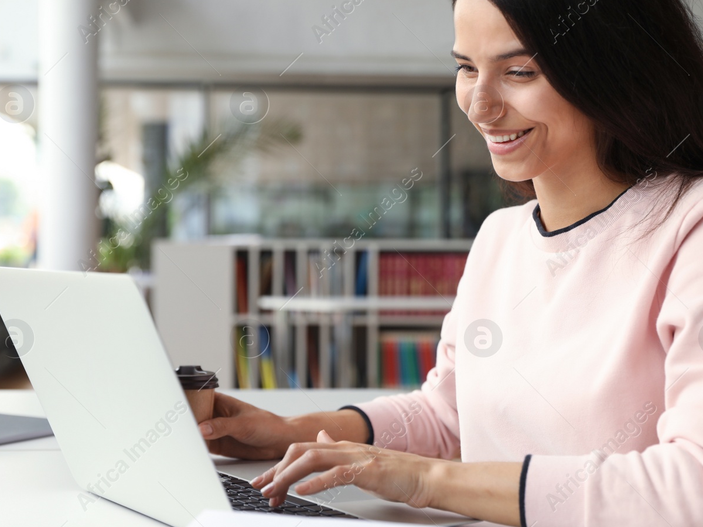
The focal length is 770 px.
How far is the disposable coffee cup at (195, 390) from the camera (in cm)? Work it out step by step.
Edge pixels: (188, 365), (210, 418)
Real size ≈ 7.6 cm
Apparent size = √((210 − 188)² + (418 − 365)²) = 57 px
Depth = focal length × real size / apparent size = 770 × 7.6 / 57 = 102.7 cm
